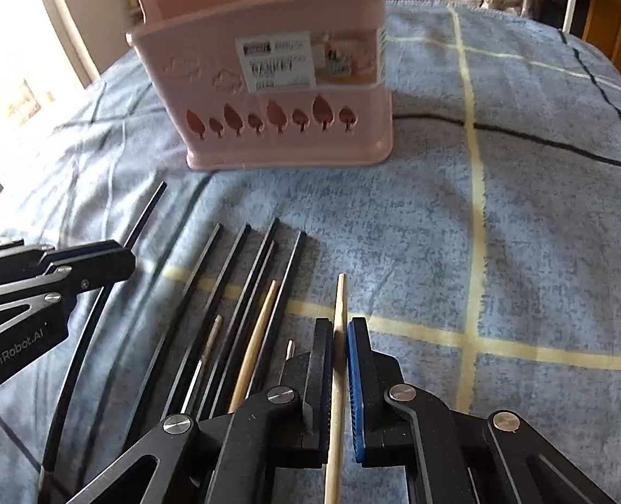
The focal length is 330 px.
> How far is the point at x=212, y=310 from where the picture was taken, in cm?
I'd say 16.1 centimeters.
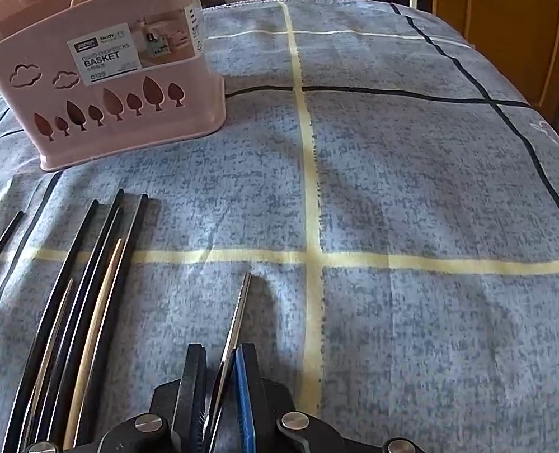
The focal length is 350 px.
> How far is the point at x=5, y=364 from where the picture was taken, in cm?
I'd say 11.7 centimeters.
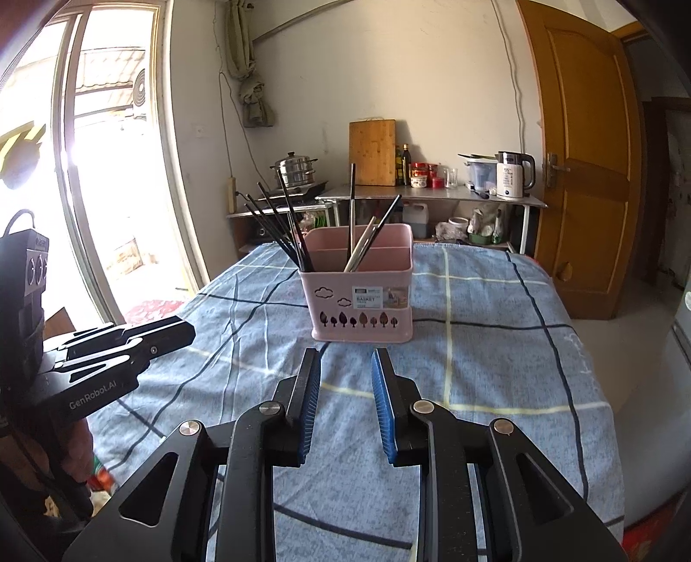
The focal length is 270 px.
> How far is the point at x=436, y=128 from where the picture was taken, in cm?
I'd say 135.6 centimeters.
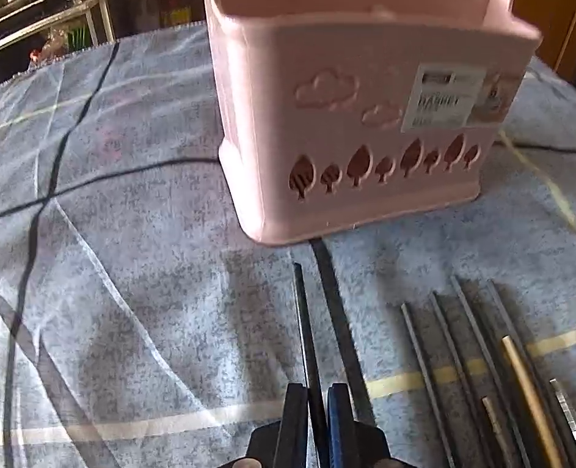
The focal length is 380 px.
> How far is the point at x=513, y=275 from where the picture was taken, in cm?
I'd say 17.0 centimeters.
